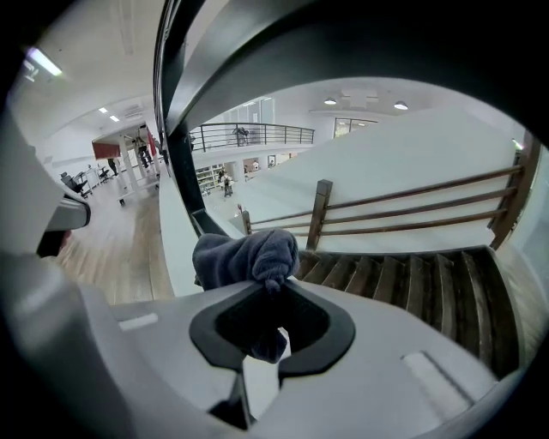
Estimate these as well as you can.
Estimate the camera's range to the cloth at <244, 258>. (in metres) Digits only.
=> 0.110
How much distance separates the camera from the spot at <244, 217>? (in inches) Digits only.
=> 135.0
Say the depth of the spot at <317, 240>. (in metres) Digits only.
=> 1.944
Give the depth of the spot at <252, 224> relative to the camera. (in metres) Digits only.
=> 3.365
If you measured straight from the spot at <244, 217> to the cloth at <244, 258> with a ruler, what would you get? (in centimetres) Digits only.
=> 342.0
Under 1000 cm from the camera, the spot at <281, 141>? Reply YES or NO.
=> YES
